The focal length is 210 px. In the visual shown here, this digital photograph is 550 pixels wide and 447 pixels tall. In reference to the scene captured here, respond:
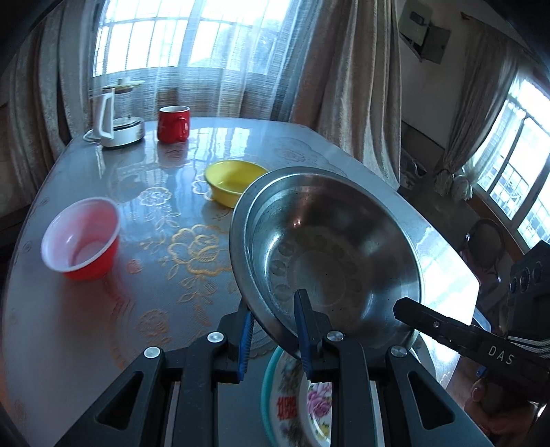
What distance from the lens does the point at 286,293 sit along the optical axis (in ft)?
0.538

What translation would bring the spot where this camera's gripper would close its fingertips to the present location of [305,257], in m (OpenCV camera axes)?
(0.029, -0.018, 0.057)

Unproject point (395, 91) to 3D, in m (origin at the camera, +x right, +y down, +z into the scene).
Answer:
(0.786, -0.949, 0.928)

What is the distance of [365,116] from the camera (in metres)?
0.888

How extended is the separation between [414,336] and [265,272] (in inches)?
5.23

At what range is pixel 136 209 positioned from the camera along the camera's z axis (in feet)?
0.899

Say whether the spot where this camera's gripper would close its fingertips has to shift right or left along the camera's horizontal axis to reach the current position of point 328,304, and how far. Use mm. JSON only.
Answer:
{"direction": "right", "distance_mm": 47}

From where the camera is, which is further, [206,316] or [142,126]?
[142,126]

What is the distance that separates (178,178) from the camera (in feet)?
1.160

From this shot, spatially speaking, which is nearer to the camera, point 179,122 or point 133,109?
point 179,122

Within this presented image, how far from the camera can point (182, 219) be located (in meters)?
0.284

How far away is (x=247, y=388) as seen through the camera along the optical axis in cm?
15.9

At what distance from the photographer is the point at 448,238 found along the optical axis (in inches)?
62.84

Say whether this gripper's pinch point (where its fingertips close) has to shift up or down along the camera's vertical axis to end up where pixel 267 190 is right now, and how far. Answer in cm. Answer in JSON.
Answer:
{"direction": "up", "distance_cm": 7.2}

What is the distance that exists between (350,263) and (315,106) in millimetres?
1036

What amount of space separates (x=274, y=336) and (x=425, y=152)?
2519mm

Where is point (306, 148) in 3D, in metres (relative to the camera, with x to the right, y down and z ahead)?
(0.109, -0.298, 0.636)

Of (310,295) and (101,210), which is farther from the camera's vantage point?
(101,210)

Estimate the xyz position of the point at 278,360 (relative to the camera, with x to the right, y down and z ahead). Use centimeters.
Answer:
(0.5, 10.4, 15.7)

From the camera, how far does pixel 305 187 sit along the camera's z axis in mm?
187

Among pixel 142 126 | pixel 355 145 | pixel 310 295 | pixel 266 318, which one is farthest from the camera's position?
pixel 355 145

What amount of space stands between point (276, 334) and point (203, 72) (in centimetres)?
102.6

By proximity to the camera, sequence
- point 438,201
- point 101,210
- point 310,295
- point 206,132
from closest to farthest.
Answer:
point 310,295 < point 101,210 < point 206,132 < point 438,201

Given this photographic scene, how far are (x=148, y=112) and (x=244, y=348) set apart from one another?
1.001 meters

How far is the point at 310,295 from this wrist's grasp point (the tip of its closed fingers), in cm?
5.1

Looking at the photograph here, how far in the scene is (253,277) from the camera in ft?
0.367

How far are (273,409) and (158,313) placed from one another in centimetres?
14.6
